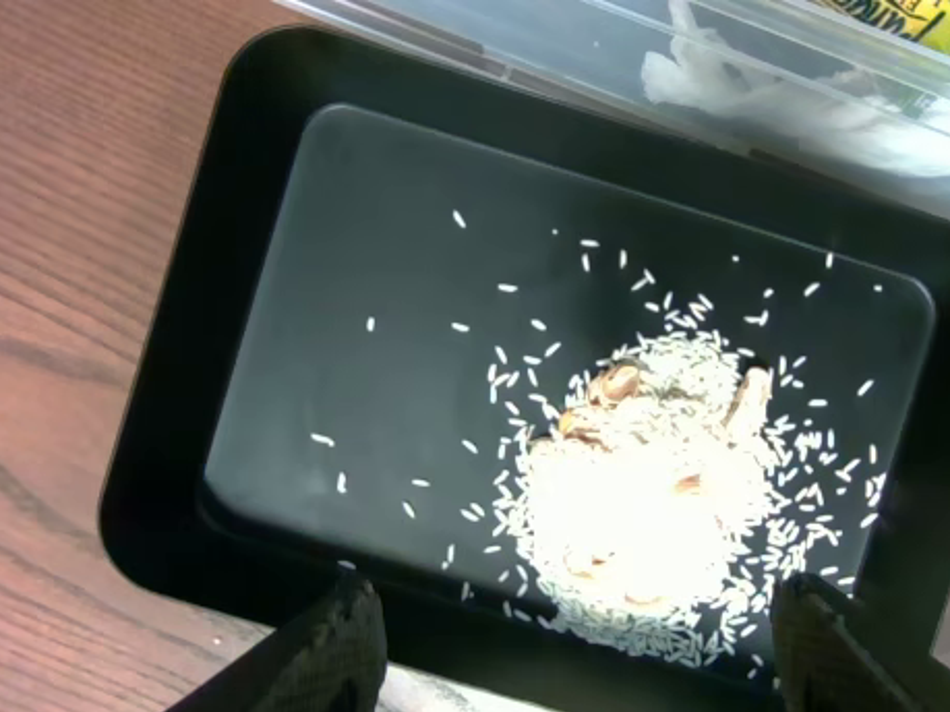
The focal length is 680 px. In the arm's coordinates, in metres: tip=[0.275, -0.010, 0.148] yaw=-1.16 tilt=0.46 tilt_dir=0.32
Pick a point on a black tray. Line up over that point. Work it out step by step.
Black tray: pixel (412, 143)
Spot straight below the gripper: (551, 467)
Error right in the picture ~ -0.052 m
Error up in the picture ~ 0.120 m
Picture right, in the arm's axes = (cos(yaw), sin(yaw)) = (cos(-1.16), sin(-1.16)) = (0.399, -0.917)
Picture up, in the arm's axes = (-sin(yaw), cos(yaw)) = (0.917, 0.399)
Move = error right * picture right + error up * picture up = -0.052 * (0.399, -0.917) + 0.120 * (0.917, 0.399) = (0.089, 0.096) m
Target = tip + move = (0.275, -0.010) + (0.089, 0.096) = (0.364, 0.086) m
Distance to move = sqrt(0.089**2 + 0.096**2) = 0.131 m
Lined up before the move (within 0.02 m)? 0.131 >= 0.02, so no
